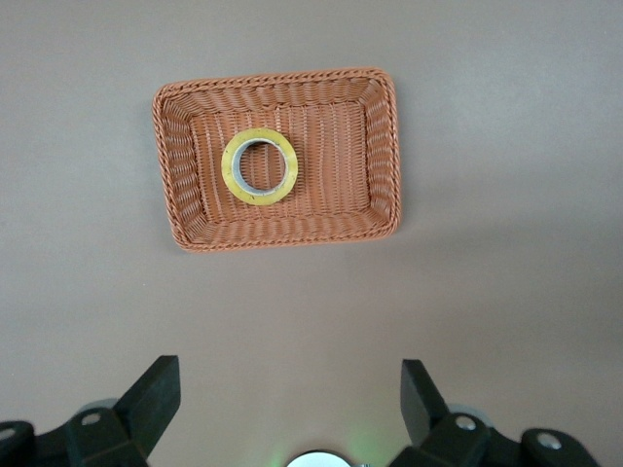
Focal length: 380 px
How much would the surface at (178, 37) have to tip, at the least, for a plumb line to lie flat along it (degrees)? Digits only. 90
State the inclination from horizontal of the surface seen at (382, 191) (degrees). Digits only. 68
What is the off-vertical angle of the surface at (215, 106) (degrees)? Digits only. 28
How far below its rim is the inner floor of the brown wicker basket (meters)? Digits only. 0.06
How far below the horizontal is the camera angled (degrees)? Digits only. 79
